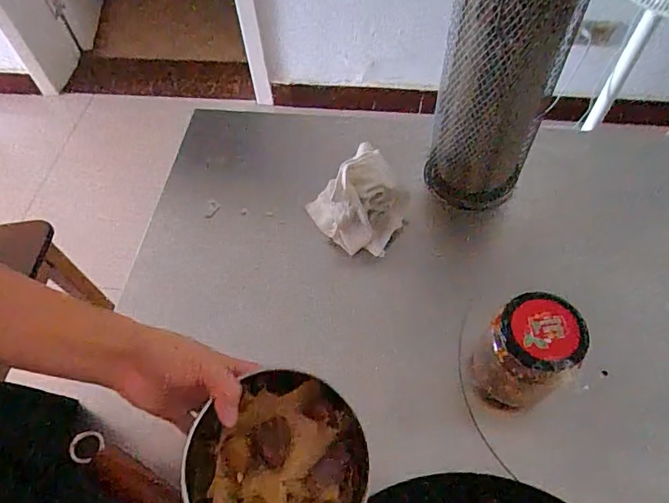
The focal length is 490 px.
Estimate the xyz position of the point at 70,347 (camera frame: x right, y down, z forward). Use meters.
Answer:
(-0.182, 0.066, 0.338)

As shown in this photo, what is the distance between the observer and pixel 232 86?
1741mm

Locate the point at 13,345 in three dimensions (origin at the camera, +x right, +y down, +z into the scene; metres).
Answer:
(-0.214, 0.063, 0.325)

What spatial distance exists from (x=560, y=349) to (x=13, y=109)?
2.03 metres

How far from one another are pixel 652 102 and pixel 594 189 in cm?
100.2

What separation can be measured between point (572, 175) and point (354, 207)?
309mm

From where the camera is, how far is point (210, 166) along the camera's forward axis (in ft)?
2.29

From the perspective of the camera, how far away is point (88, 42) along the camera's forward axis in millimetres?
1755

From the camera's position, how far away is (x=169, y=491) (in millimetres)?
421

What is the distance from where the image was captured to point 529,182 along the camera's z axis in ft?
2.14

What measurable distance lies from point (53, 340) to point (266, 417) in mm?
163

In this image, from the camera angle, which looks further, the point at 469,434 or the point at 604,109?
the point at 604,109

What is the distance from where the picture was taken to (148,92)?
175.4cm

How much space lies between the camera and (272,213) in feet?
2.17

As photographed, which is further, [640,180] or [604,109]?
[604,109]

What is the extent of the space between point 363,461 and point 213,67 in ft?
5.23

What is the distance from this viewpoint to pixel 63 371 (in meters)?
0.34

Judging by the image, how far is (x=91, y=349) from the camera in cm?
34.3

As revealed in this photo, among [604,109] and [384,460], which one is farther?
[604,109]

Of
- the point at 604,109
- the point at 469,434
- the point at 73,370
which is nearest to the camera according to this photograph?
the point at 73,370

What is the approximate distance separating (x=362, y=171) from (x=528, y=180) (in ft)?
0.81

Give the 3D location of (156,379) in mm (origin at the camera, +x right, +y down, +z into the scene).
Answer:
(-130, 93, 356)

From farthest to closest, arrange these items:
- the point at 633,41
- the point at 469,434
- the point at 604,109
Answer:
the point at 604,109 > the point at 633,41 > the point at 469,434
